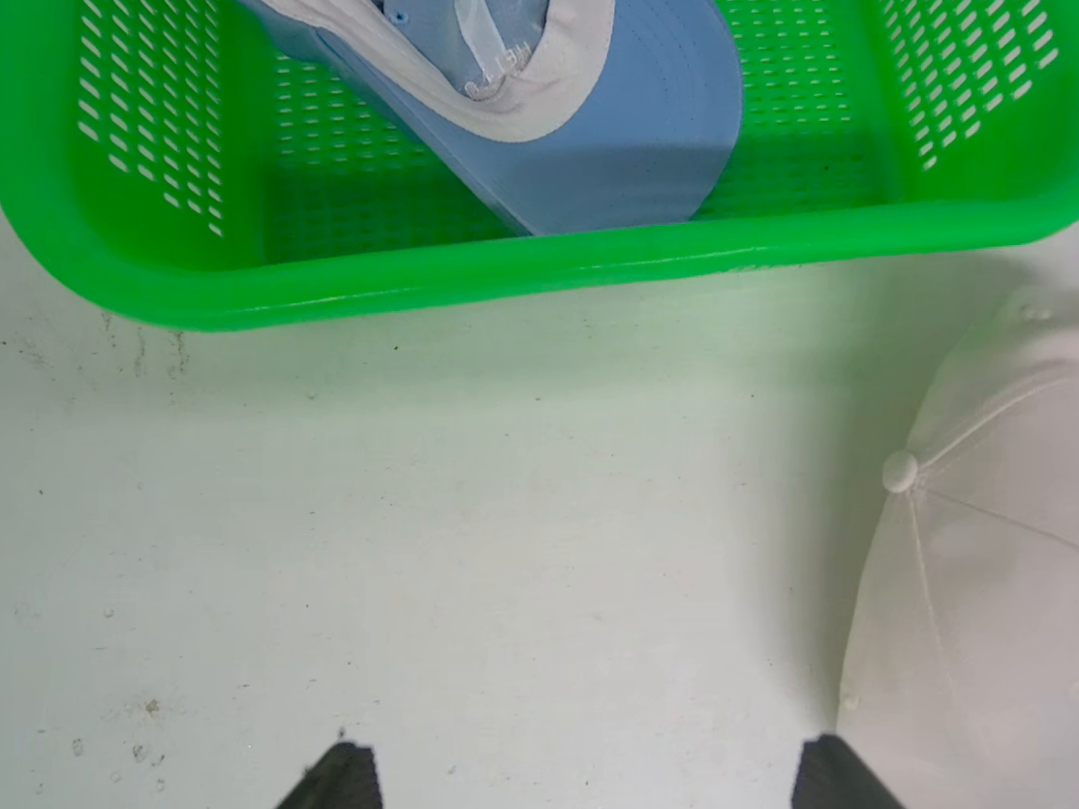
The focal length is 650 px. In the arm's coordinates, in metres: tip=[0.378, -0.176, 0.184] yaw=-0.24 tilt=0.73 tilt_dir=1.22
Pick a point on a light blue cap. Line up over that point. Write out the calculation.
Light blue cap: at (580, 109)
Where the gripper would land: (550, 650)
Error right in the image ≈ 0.011 m
Error up in the image ≈ 0.224 m
Image right, in the arm's axes = (cos(yaw), sin(yaw)) = (cos(-0.24), sin(-0.24)) = (0.971, -0.238)
Image up, in the arm's axes = (-sin(yaw), cos(yaw)) = (0.238, 0.971)
Move = error right × image right + error up × image up = 0.011 × (0.971, -0.238) + 0.224 × (0.238, 0.971) = (0.064, 0.215) m
Goal = tip + move = (0.378, -0.176) + (0.064, 0.215) = (0.442, 0.039) m
Distance to move = √(0.064² + 0.215²) = 0.224 m
Lined up before moving (within 0.02 m)? 0.224 ≥ 0.02, so no
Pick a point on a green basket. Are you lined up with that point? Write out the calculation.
Green basket: at (576, 271)
Where the gripper would land: (550, 650)
Error right in the image ≈ 0.003 m
Error up in the image ≈ 0.110 m
Image right, in the arm's axes = (cos(yaw), sin(yaw)) = (cos(-0.24), sin(-0.24)) = (0.971, -0.238)
Image up, in the arm's axes = (-sin(yaw), cos(yaw)) = (0.238, 0.971)
Move = error right × image right + error up × image up = 0.003 × (0.971, -0.238) + 0.110 × (0.238, 0.971) = (0.029, 0.106) m
Goal = tip + move = (0.378, -0.176) + (0.029, 0.106) = (0.407, -0.070) m
Distance to move = √(0.029² + 0.106²) = 0.110 m
Lined up (within 0.02 m)? 0.110 ≥ 0.02, so no
